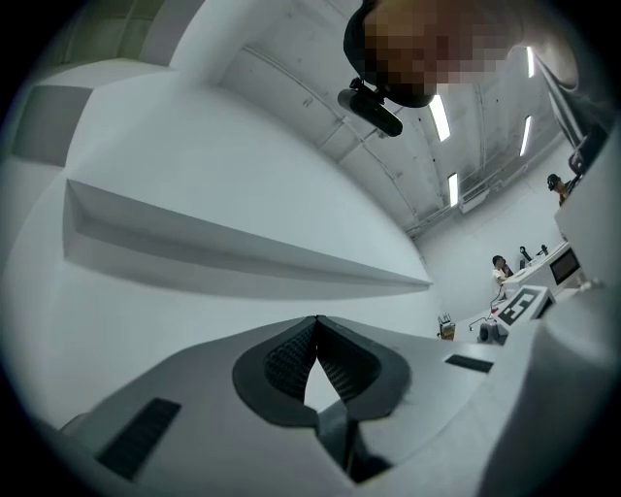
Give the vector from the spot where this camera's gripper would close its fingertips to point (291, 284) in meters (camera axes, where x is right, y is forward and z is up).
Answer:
(-0.087, 0.462, -0.097)

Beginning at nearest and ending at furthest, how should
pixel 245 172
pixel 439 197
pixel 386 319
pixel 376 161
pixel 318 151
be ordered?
pixel 245 172 → pixel 386 319 → pixel 318 151 → pixel 376 161 → pixel 439 197

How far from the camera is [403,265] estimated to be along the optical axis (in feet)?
4.502

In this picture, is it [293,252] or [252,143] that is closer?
[293,252]

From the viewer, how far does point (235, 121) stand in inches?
24.79

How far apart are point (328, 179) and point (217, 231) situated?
0.974 metres

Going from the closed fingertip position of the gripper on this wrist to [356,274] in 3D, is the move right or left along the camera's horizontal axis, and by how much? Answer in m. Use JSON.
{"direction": "right", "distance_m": 0.273}

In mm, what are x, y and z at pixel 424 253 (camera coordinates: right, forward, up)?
(3326, 3684, -192)

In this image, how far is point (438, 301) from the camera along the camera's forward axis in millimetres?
3105

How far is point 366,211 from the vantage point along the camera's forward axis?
1.367 metres

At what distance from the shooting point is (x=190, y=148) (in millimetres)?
352

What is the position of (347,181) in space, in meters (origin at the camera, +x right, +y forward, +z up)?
(0.406, 1.521, 0.738)

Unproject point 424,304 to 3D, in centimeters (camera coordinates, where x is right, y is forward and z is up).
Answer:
(190.9, 202.1, -96.4)

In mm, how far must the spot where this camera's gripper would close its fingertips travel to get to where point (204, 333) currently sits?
387

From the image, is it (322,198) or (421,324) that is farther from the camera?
(421,324)

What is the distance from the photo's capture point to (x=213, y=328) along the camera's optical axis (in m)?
0.324

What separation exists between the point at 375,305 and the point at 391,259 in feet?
1.436

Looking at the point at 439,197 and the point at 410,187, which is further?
the point at 439,197

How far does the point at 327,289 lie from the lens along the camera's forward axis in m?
0.694

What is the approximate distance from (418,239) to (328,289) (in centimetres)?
450.5

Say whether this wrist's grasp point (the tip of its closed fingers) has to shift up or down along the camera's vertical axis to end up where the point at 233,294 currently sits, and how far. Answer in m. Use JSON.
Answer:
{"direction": "down", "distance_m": 0.092}

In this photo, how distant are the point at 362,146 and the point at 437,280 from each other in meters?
4.050

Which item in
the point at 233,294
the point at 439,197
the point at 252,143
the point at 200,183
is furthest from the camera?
the point at 439,197

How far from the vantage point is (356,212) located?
1122 millimetres

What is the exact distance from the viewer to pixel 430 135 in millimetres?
1454

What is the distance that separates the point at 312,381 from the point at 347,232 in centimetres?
71.2

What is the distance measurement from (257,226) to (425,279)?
296.3 centimetres
